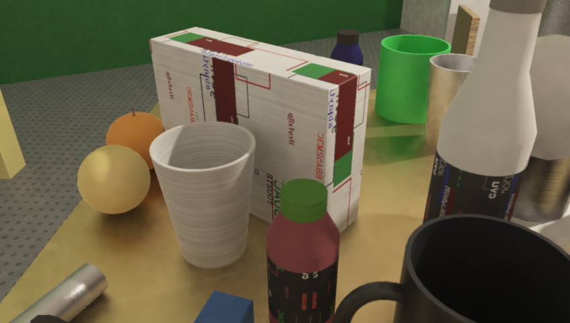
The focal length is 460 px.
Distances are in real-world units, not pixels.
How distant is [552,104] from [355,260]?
0.193m

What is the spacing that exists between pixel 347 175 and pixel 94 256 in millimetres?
232

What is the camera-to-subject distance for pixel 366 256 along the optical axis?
40.2 centimetres

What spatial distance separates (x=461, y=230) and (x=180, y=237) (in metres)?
0.219

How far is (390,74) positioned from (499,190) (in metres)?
0.333

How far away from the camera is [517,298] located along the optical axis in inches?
11.26

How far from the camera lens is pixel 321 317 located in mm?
317

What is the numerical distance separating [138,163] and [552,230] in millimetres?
366

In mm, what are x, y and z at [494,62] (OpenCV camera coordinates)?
(127, -60, 279)

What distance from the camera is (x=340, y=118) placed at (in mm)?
358

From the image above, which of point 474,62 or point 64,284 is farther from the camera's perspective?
point 474,62

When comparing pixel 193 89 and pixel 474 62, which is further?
pixel 474 62

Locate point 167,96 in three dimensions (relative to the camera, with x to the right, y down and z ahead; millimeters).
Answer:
(-118, -65, 466)

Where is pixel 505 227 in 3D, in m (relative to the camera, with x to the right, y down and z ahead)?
(0.131, 0.039, 0.274)

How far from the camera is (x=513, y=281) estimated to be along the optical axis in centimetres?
28.5

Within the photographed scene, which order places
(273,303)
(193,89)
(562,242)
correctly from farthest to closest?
1. (193,89)
2. (562,242)
3. (273,303)

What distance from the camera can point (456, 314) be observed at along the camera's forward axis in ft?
0.702

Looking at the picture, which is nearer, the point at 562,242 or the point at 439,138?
the point at 439,138

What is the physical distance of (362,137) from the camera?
1.310 ft

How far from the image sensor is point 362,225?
1.441 ft

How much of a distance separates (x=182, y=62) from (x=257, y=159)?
0.376ft

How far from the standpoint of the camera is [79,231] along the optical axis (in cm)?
43.3

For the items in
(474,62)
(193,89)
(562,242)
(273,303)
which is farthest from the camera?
(474,62)
